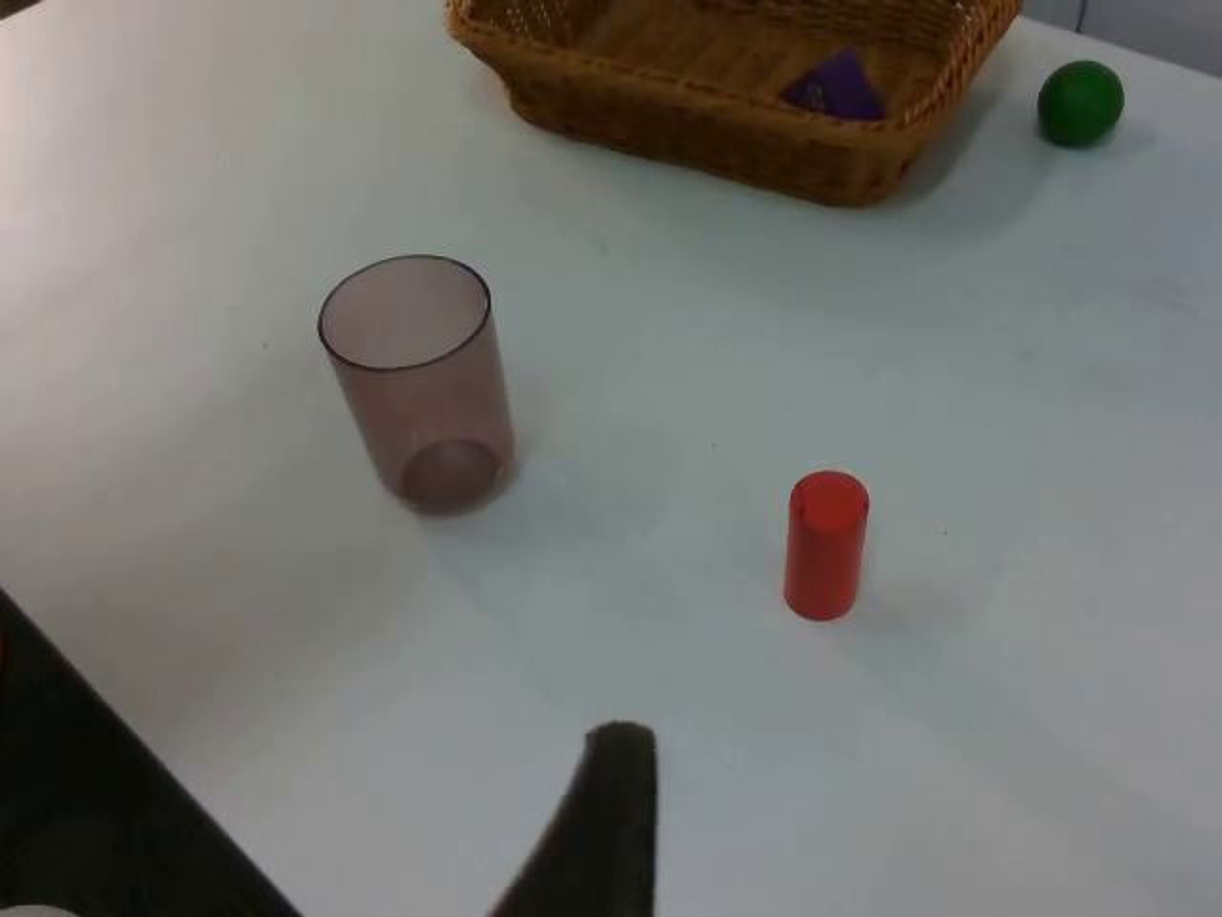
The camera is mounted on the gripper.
Q1. Is the width of the translucent cup at (405, 325) greater than 20cm?
(A) No
(B) Yes
A1. (A)

Q2. Given that the translucent cup at (405, 325) won't move, must the basket at (673, 81) go left or right to reach it?
(A) left
(B) right
A2. (A)

Q3. The basket at (673, 81) is the goal: which vertical direction on screen gets the translucent cup at (405, 325) there?
(A) up
(B) down
A3. (A)

